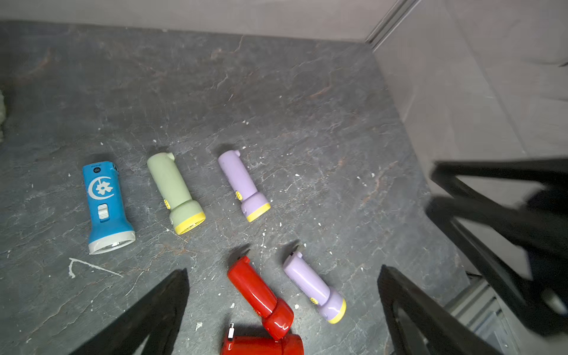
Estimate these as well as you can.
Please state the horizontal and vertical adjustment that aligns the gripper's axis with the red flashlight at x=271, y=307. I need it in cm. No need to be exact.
2 cm to the left; 22 cm down.

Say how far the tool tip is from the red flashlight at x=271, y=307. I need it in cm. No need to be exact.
Approximately 25 cm.

